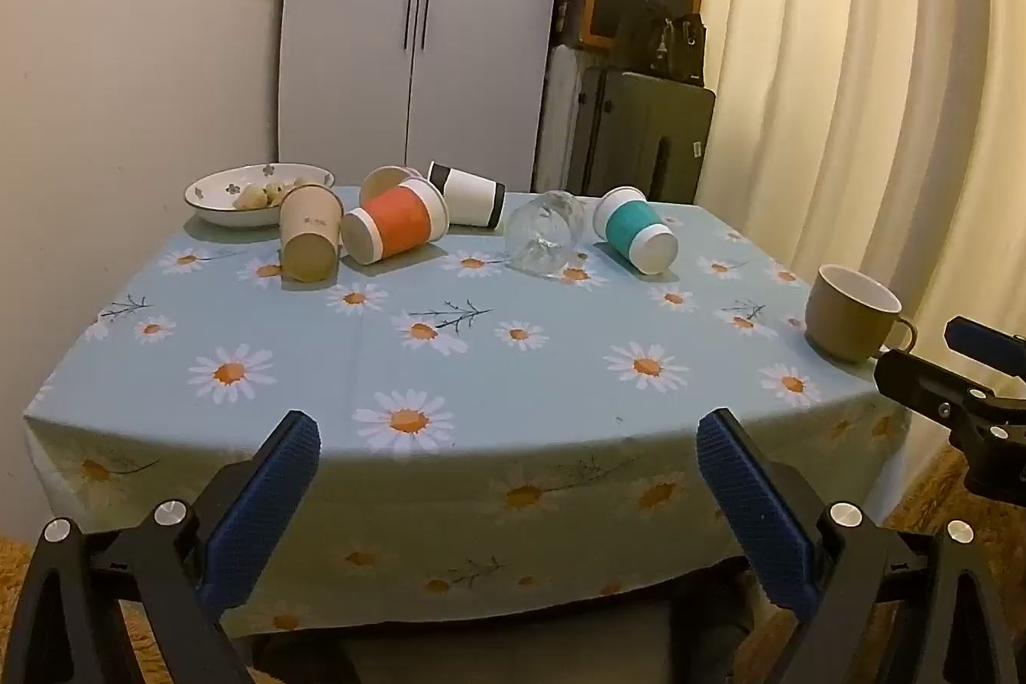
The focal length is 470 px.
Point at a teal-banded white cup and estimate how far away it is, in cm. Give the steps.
Pixel: (625, 219)
Edge pixels: (602, 198), (674, 260)
Span in pixels = sqrt((674 - 602)^2 + (260 - 198)^2) = 95 px
Actual span ≈ 10.8 cm
Depth = focal length * actual span / span in pixels = 470 * 10.8 / 95 = 53.4 cm
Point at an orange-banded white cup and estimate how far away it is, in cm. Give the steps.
Pixel: (409, 216)
Edge pixels: (379, 194), (408, 249)
Span in pixels = sqrt((408 - 379)^2 + (249 - 194)^2) = 62 px
Actual span ≈ 6.2 cm
Depth = focal length * actual span / span in pixels = 470 * 6.2 / 62 = 47.0 cm
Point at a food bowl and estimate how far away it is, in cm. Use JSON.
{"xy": [213, 195], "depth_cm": 53.9}
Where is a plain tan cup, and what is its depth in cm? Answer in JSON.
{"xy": [850, 309], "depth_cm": 34.7}
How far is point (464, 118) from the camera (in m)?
1.699
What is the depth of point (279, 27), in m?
1.436
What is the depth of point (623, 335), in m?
0.387
